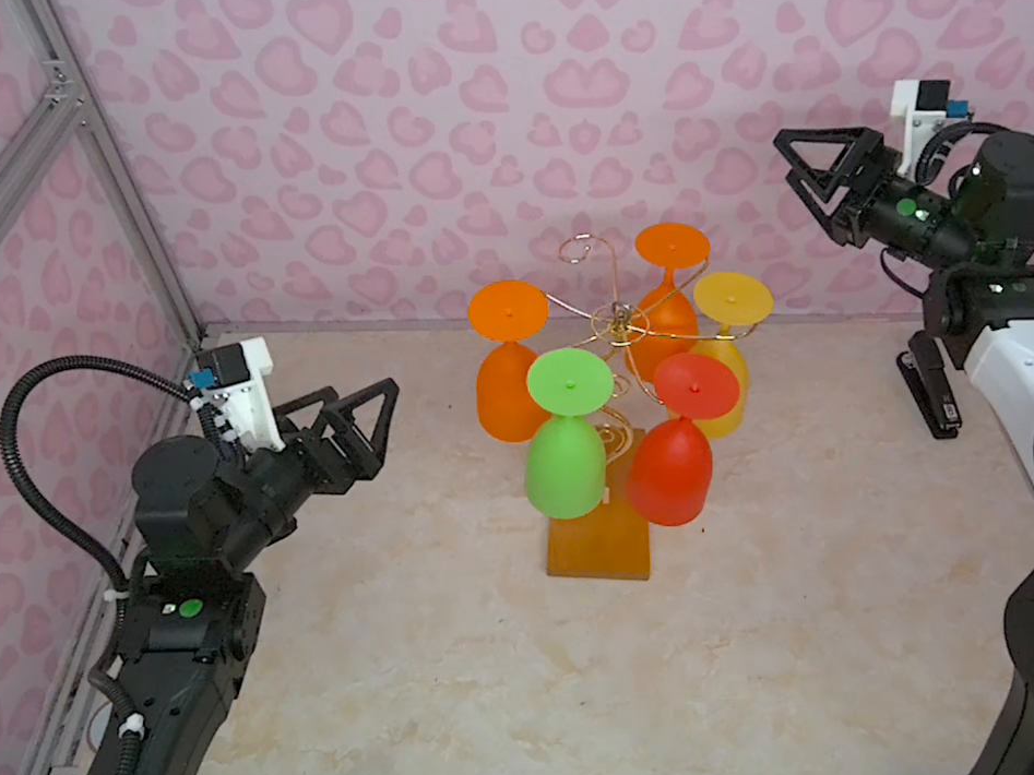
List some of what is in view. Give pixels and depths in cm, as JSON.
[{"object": "wooden rack base", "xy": [608, 540], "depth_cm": 98.6}, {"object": "green wine glass", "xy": [567, 449], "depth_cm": 76.1}]
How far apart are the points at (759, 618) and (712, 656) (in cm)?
7.3
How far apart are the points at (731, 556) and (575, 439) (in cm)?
32.8
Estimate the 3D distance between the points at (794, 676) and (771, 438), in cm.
32.3
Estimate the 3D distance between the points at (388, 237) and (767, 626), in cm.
70.9
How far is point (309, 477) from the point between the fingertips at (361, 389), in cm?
10.4
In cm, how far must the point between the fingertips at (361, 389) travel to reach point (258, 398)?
11.0
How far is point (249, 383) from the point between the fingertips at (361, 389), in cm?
11.5
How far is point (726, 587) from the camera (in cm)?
96.0
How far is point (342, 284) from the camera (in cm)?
120.5
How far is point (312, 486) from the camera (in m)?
0.665
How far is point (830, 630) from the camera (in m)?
0.928
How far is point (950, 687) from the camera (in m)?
0.885
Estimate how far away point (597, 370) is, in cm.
71.6
